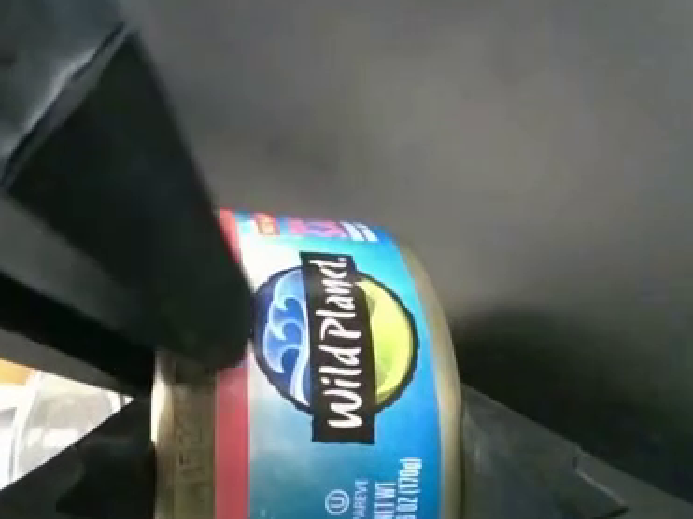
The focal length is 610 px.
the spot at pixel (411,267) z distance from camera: 9.8 cm
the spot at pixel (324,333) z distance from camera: 8.4 cm
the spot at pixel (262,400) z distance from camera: 7.8 cm
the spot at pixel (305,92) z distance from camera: 22.5 cm
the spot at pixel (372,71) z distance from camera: 20.6 cm
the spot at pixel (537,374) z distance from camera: 15.0 cm
